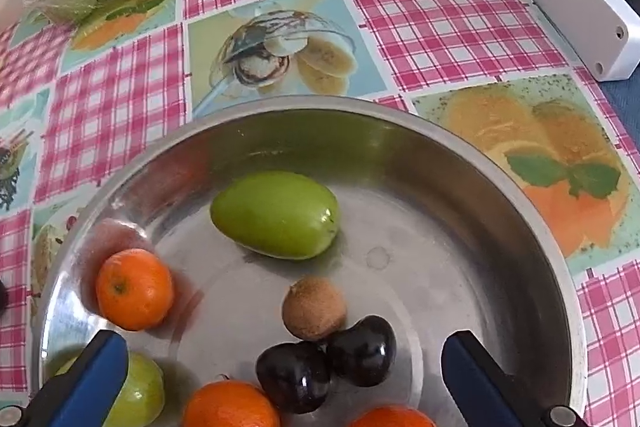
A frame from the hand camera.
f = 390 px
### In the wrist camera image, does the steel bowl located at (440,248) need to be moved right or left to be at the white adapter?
right

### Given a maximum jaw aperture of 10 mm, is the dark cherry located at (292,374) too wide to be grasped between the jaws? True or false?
true

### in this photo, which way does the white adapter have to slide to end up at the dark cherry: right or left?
left

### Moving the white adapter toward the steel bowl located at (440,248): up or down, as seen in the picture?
down

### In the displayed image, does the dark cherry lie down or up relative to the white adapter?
down

